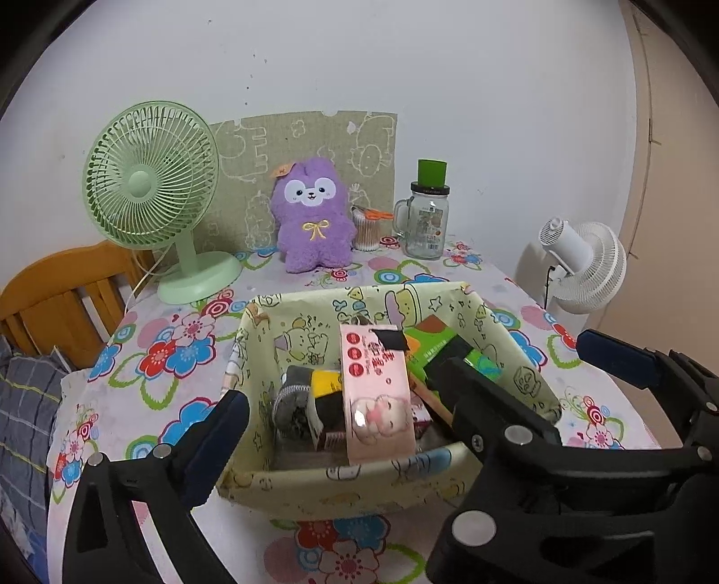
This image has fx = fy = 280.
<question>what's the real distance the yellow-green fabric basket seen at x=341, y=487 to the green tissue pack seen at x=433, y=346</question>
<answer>0.113 metres</answer>
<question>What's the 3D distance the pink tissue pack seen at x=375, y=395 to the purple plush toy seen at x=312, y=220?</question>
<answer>0.357 metres</answer>
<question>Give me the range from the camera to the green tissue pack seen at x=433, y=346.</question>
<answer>0.184 metres</answer>
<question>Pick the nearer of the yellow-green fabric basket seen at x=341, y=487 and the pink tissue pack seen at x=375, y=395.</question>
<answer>the yellow-green fabric basket</answer>
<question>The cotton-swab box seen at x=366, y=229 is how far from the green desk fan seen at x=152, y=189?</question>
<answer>0.379 metres</answer>
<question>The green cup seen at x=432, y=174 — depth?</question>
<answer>0.423 metres</answer>
